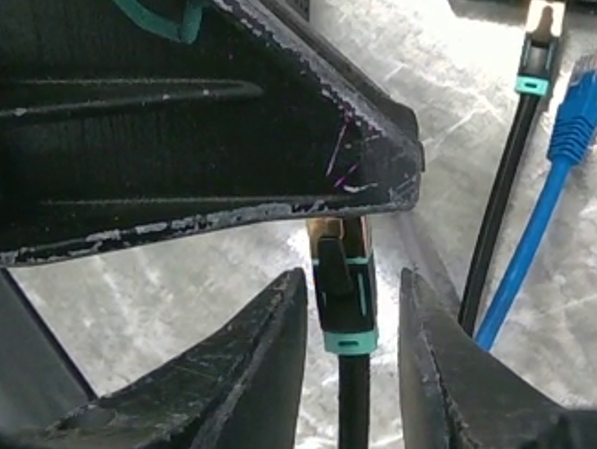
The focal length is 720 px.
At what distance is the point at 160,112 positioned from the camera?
12.2cm

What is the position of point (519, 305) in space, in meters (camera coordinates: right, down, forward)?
(0.079, 0.029, 0.254)

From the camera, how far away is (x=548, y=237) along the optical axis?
0.823ft

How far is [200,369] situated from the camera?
0.10 m

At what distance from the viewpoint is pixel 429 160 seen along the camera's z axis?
26.9 cm

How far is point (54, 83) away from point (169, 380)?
5.4 centimetres

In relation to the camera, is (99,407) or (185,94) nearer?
(99,407)

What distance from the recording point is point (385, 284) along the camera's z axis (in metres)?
0.27

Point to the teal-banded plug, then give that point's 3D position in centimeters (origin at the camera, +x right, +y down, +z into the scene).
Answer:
[339,295], at (0.9, 1.5, 15.1)

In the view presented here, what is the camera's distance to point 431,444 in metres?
0.07

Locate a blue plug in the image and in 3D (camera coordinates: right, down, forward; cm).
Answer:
[574,114], at (9.3, -3.7, 23.4)

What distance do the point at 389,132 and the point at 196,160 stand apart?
3.4 cm

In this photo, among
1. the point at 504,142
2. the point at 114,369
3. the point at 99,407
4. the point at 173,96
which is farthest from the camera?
the point at 114,369

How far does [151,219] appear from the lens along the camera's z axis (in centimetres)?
12.6

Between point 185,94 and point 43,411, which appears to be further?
point 43,411

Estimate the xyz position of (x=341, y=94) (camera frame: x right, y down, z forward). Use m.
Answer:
(0.007, -0.022, 0.123)

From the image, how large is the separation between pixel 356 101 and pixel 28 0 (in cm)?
5.3

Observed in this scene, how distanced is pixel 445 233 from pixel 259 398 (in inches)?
6.99

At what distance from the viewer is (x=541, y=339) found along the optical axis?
25.0 centimetres
